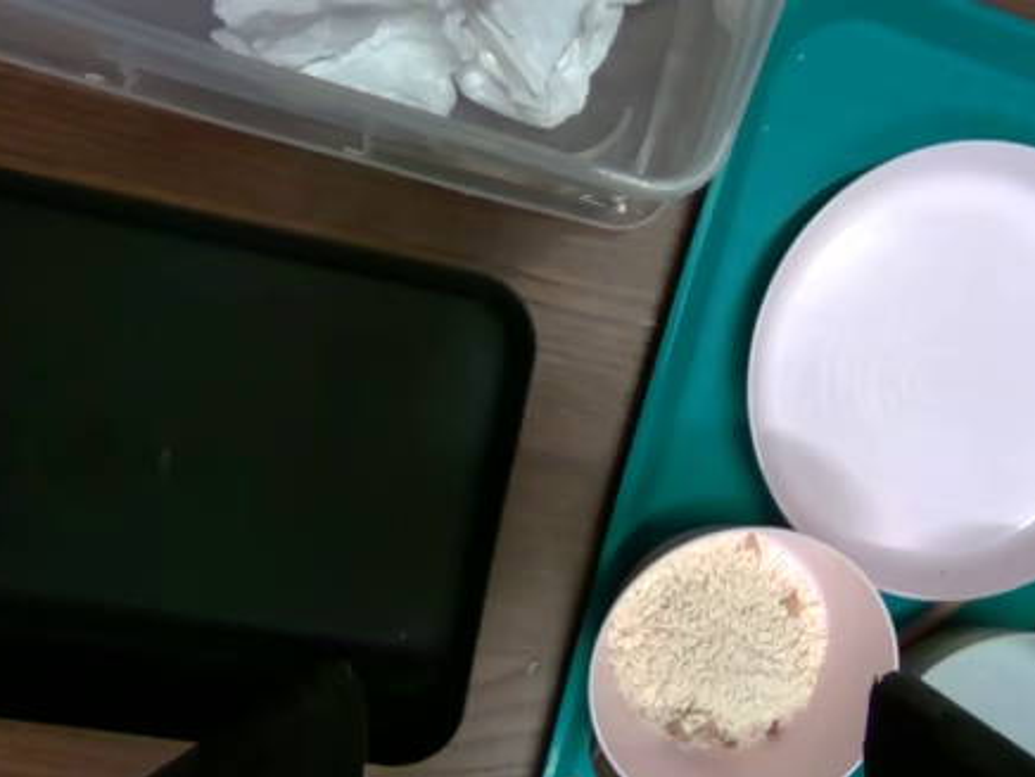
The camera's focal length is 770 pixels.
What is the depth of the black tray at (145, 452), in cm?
30.3
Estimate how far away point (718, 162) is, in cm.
20.4
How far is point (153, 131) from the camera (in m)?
0.279
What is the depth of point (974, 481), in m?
0.337
